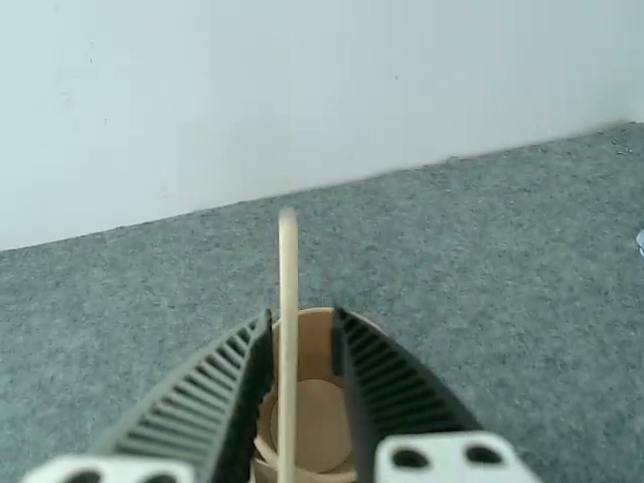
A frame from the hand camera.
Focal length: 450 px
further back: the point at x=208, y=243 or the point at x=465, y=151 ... The point at x=465, y=151
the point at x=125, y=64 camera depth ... 36.5 centimeters
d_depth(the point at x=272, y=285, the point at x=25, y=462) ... 9.0 centimeters
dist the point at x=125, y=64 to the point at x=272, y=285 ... 21.9 centimeters
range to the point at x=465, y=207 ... 48.6 centimeters
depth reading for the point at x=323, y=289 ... 41.6 centimeters
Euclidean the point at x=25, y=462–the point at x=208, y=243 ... 22.1 centimeters
